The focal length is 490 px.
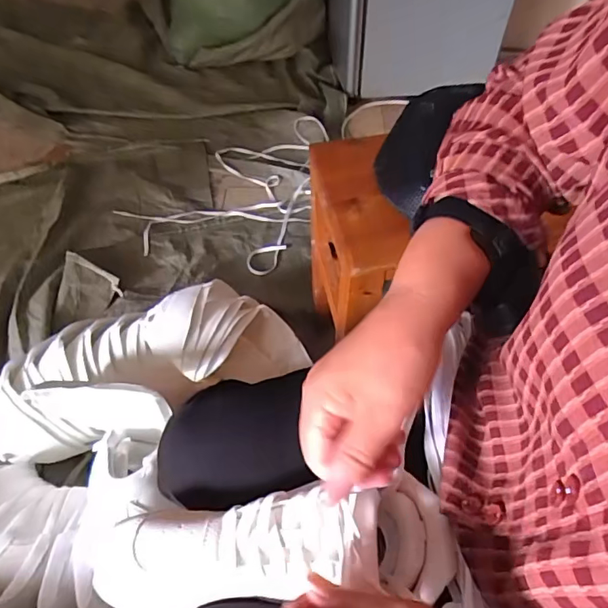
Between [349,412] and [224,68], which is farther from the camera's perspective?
[224,68]

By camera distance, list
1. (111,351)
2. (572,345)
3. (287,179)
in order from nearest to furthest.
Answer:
(572,345) → (111,351) → (287,179)

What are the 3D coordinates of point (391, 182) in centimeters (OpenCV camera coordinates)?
(10.4, -14.4, 57.8)

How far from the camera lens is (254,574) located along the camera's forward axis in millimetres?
318

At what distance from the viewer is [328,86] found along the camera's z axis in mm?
1488

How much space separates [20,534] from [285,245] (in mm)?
719

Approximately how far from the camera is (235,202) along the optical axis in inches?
49.10

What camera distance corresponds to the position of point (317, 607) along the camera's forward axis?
0.270m

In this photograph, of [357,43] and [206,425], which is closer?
[206,425]

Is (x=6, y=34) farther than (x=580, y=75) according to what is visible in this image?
Yes

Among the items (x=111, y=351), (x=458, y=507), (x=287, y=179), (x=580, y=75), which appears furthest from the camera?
(x=287, y=179)

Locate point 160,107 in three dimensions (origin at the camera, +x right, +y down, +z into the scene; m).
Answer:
(-0.419, -0.576, 1.472)

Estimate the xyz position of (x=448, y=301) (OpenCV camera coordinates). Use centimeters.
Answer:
(8.5, -0.2, 28.6)

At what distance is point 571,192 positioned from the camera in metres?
0.338

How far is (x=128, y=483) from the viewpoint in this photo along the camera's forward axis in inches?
24.94

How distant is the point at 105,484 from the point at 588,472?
576 mm

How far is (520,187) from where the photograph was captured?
0.323m

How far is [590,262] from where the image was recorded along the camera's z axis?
229mm

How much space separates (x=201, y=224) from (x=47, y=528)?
718mm

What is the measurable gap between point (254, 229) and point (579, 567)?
1.044 meters

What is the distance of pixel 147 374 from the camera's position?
0.729 metres

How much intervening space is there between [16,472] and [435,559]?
2.207 feet
